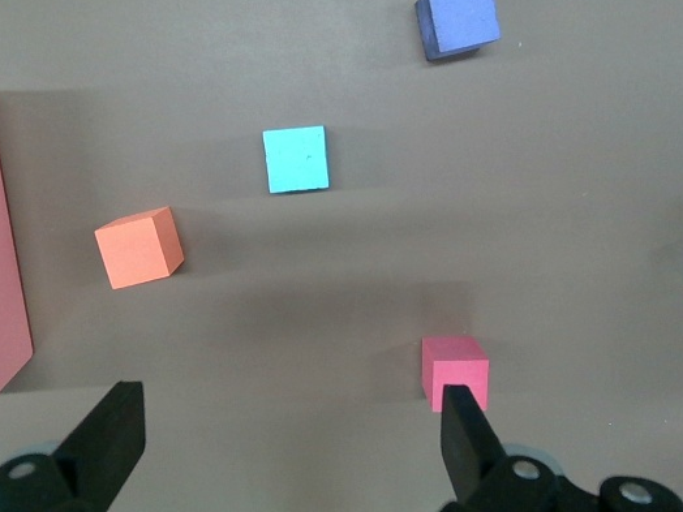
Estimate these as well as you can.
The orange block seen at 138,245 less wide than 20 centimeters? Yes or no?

Yes.

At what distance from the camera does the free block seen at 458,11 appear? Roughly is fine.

46 centimeters.

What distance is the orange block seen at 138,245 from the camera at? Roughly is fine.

49 centimeters.

